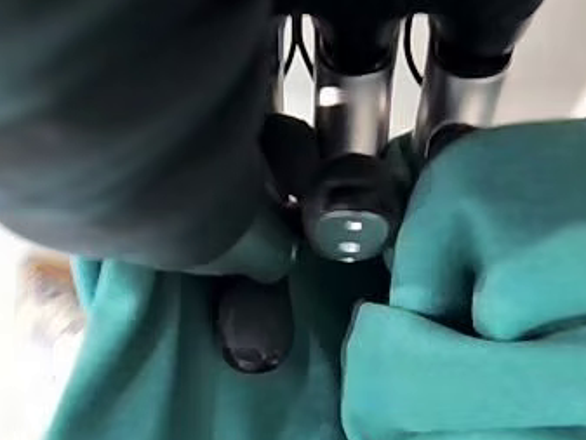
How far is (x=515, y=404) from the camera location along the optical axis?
0.065 m

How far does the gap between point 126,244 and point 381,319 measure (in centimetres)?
3.9

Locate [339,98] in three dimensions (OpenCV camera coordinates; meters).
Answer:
(0.008, -0.020, 0.094)

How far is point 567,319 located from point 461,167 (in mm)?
26

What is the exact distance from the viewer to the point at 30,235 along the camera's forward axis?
0.066m

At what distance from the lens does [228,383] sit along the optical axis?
9.4cm

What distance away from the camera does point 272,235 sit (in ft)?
0.291

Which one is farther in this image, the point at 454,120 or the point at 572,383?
the point at 454,120

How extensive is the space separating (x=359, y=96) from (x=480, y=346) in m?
0.048

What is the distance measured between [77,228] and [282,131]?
0.049m

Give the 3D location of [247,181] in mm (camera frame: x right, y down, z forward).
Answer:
(-6, -5, 73)

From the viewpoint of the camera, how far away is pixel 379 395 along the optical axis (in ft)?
0.252

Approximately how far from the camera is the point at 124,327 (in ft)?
0.280

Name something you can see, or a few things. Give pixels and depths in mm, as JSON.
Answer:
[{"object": "teal cloth", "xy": [545, 395], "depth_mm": 63}]

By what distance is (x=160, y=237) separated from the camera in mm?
70

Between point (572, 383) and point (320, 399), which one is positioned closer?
point (572, 383)

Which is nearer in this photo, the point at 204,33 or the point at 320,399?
the point at 204,33

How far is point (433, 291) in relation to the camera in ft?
0.258
